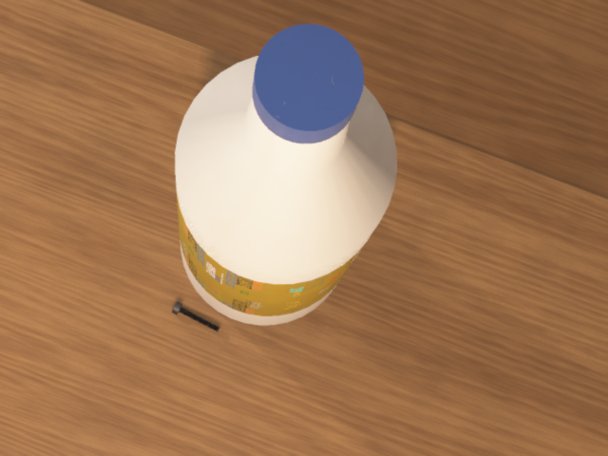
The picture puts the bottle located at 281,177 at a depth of 0.506 m.
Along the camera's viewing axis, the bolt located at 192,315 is 0.731 m out.
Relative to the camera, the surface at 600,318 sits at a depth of 0.747 m.
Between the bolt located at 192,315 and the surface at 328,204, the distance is 0.220 m.
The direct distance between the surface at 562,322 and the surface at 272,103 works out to 0.336 m.
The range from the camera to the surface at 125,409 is 0.726 m.
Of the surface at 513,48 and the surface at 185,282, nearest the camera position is the surface at 185,282.
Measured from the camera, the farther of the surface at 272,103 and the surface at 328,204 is the surface at 328,204.
